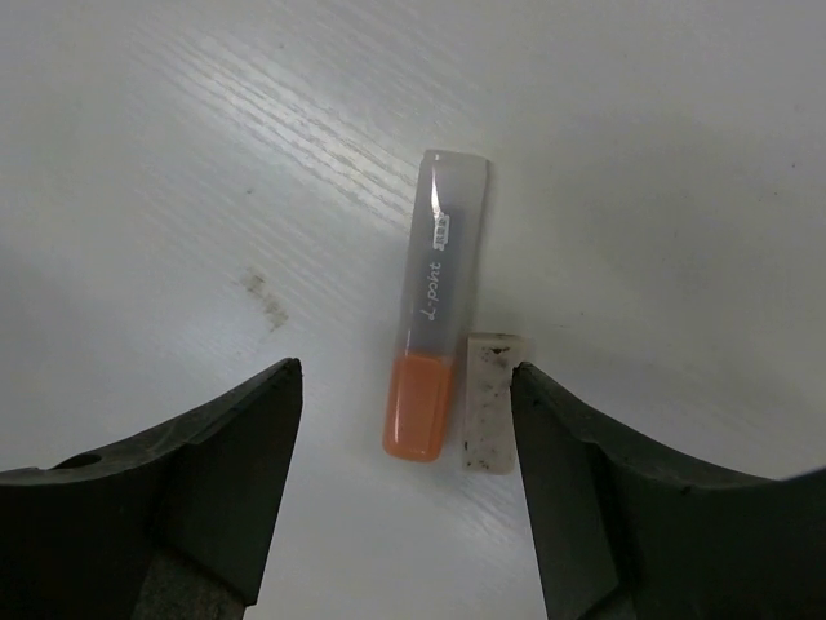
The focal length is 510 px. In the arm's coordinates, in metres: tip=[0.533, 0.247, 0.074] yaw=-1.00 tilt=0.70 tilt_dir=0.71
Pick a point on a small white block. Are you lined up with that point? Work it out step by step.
Small white block: at (494, 354)
Spot straight below the gripper: (421, 340)
Gap right in the picture ~ 0.028 m
Gap up in the picture ~ -0.005 m
Picture right, in the arm's axes = (cos(yaw), sin(yaw)) = (cos(-1.00), sin(-1.00)) = (0.540, -0.841)
Picture up, in the arm's axes = (-sin(yaw), cos(yaw)) = (0.841, 0.540)
Move = gap right * picture right + gap up * picture up = 0.028 * (0.540, -0.841) + (-0.005) * (0.841, 0.540) = (0.011, -0.026) m
Target = tip + move = (0.533, 0.247) + (0.011, -0.026) = (0.544, 0.221) m
Length of the move = sqrt(0.011**2 + (-0.026)**2) = 0.028 m
Lined up (within 0.02 m)? 0.028 >= 0.02, so no
